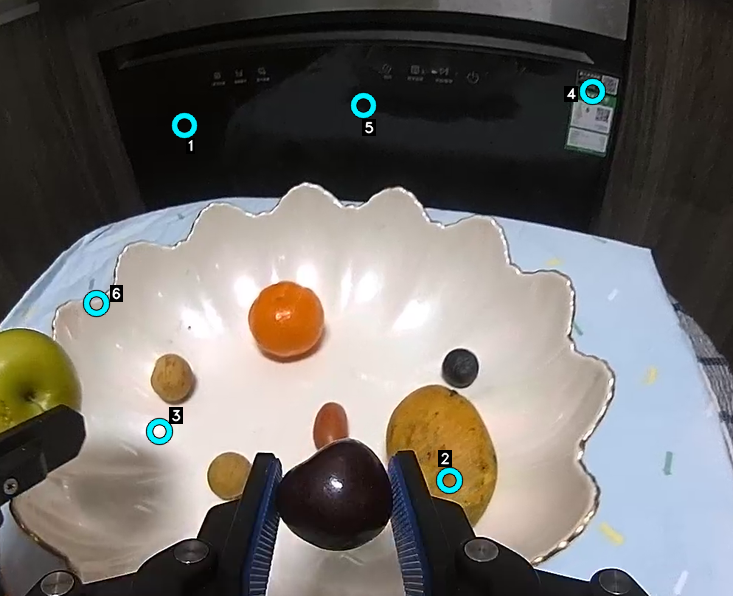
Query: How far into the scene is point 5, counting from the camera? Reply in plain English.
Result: 0.437 m or so.
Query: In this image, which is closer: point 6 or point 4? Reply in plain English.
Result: Point 6, by the look of it.
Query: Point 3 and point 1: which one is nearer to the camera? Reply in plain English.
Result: The closer one is point 3.
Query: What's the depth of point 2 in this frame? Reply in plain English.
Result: 0.172 m, roughly.
